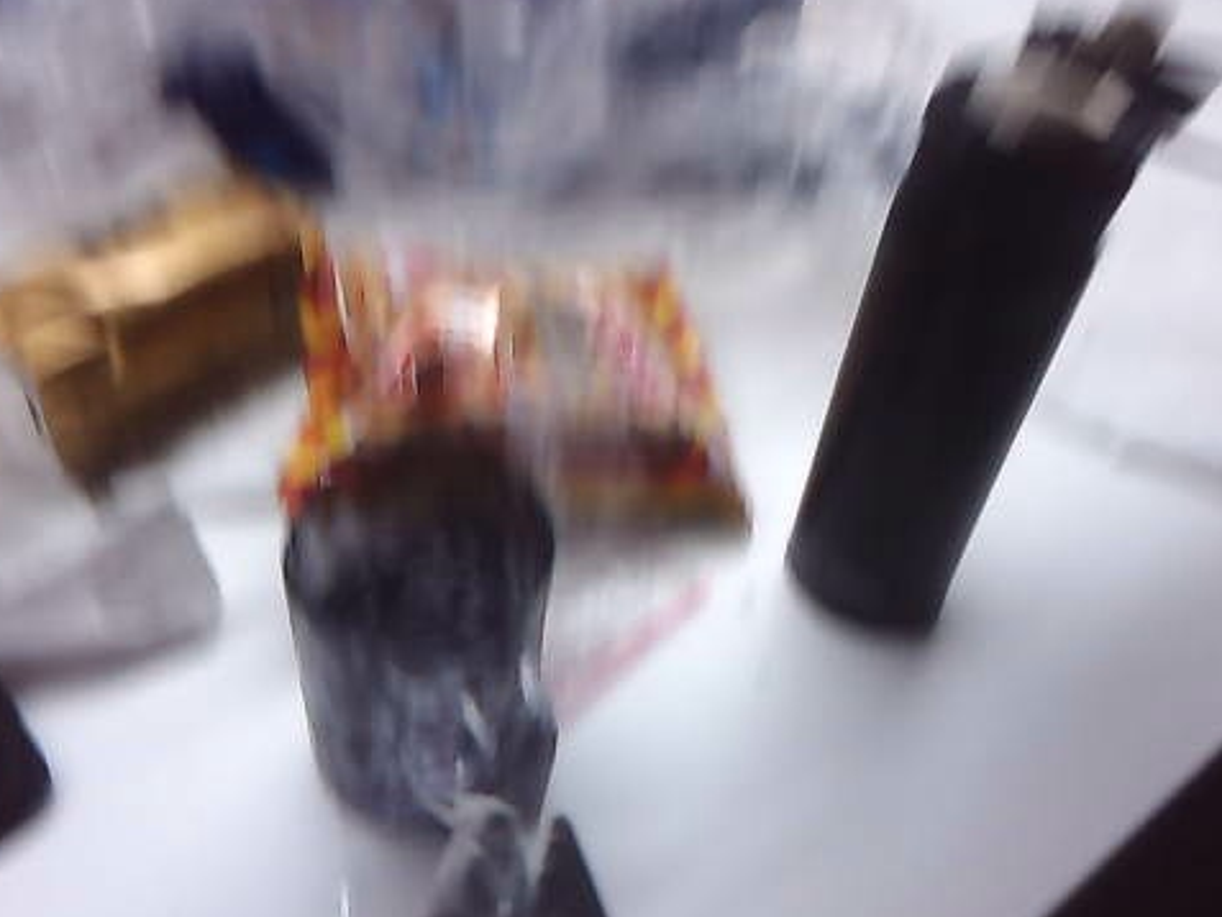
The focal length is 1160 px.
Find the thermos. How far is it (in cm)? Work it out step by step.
Pixel: (951, 370)
Opposite edges: (875, 255), (1058, 347)
Apparent size = sqrt((1058 - 875)^2 + (347 - 255)^2) = 205 px
Physical size ≈ 6.3 cm
Distance = focal length * physical size / apparent size = 1160 * 6.3 / 205 = 35.6 cm
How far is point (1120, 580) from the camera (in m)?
0.481
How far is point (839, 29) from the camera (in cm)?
58.6
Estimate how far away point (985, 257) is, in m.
0.333
